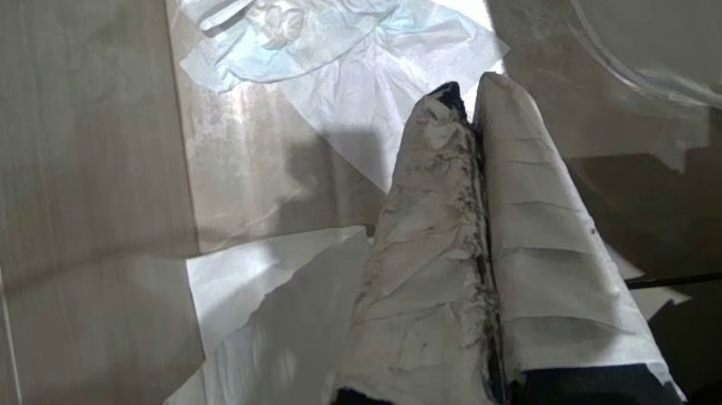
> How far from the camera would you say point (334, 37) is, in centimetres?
Roughly 60 centimetres from the viewpoint.
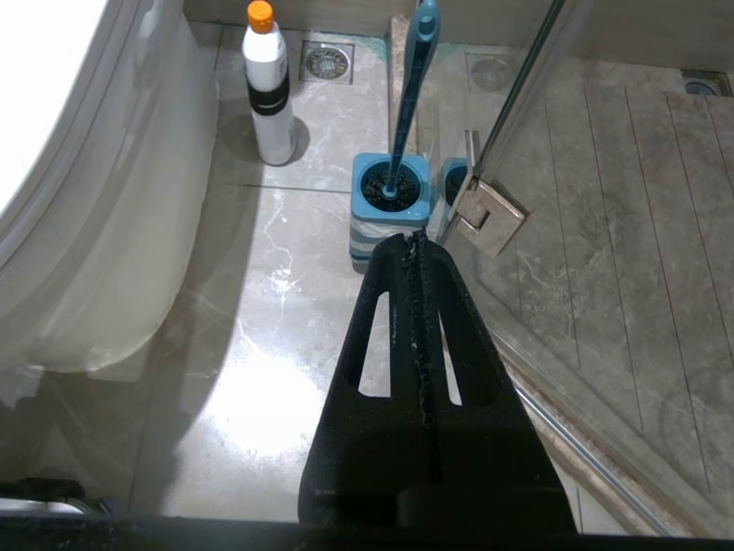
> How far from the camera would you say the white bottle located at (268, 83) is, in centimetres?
Roughly 67 centimetres from the viewpoint.
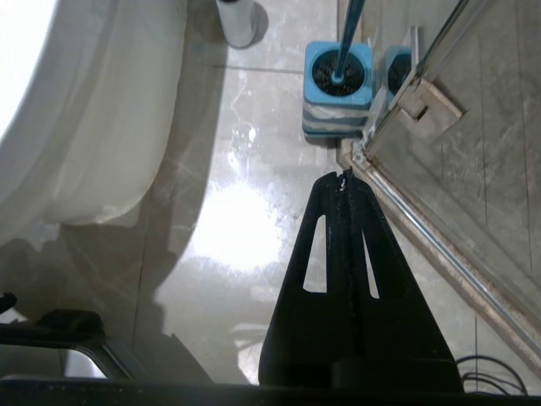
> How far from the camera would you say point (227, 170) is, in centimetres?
Roughly 68 centimetres from the viewpoint.
